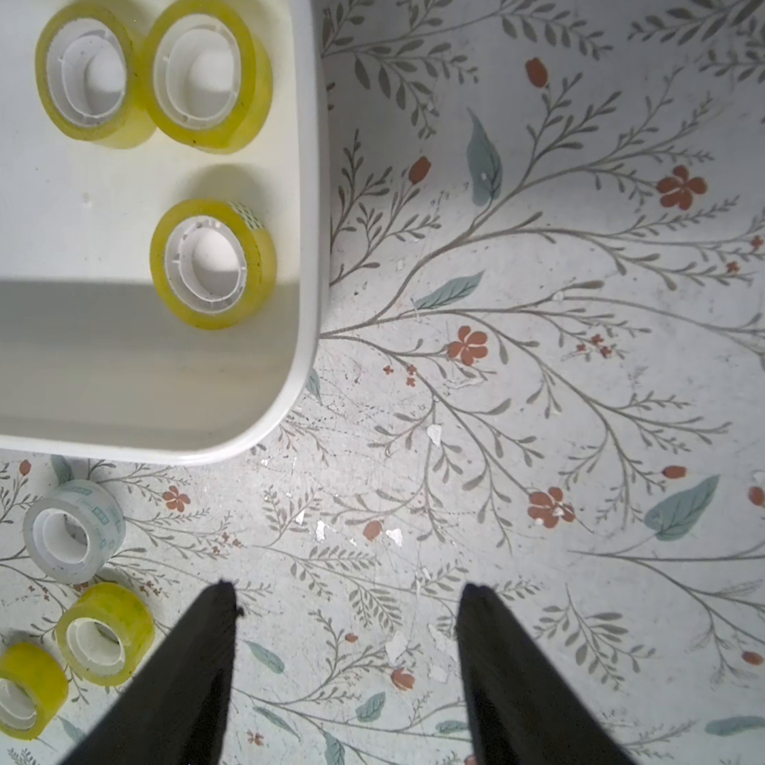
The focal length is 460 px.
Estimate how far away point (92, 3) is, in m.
0.17
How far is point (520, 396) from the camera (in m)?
0.19
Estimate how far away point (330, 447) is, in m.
0.21
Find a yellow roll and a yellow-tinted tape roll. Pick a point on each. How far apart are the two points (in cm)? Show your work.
Yellow roll: pixel (24, 684), depth ≈ 26.6 cm
Yellow-tinted tape roll: pixel (106, 627), depth ≈ 25.2 cm
Difference in the image plane ≈ 6.7 cm
Depth difference = 26.6 - 25.2 = 1.4 cm
Total distance = sqrt(difference in the image plane^2 + depth difference^2) = sqrt(6.7^2 + 1.4^2) = 6.8 cm
